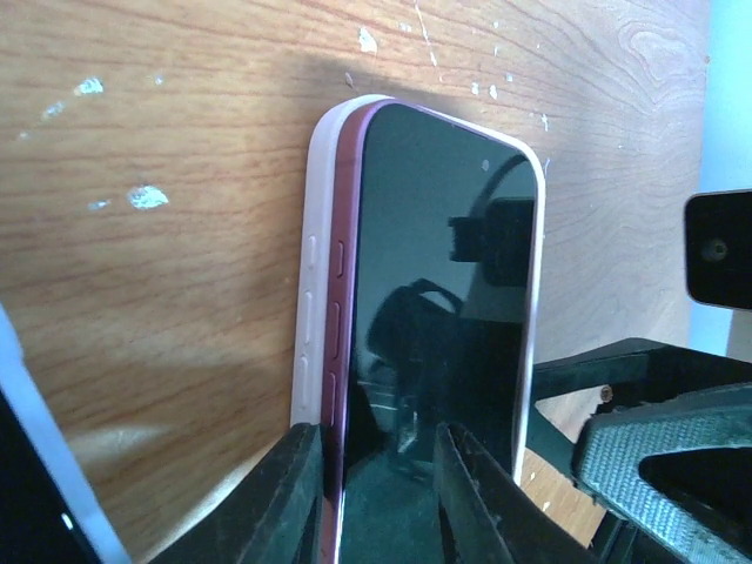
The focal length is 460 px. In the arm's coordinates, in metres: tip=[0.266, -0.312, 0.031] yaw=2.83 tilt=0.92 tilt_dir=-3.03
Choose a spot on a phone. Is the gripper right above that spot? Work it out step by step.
Phone: pixel (437, 229)
Where the gripper would land: (369, 448)
Offset right in the image ≈ 0.023 m
Offset up in the image ≈ 0.046 m
Image right, in the arm's axes = (cos(yaw), sin(yaw)) = (cos(2.83), sin(2.83)) = (-0.952, 0.307)
Image up, in the arm's axes = (-sin(yaw), cos(yaw)) = (-0.307, -0.952)
Move = offset right × image right + offset up × image up = 0.023 × (-0.952, 0.307) + 0.046 × (-0.307, -0.952) = (-0.036, -0.037) m
Target = tip + move = (0.266, -0.312) + (-0.036, -0.037) = (0.230, -0.349) m
Length of the move = √((-0.036)² + (-0.037)²) = 0.052 m
Lined up (within 0.02 m)? 0.052 ≥ 0.02, so no
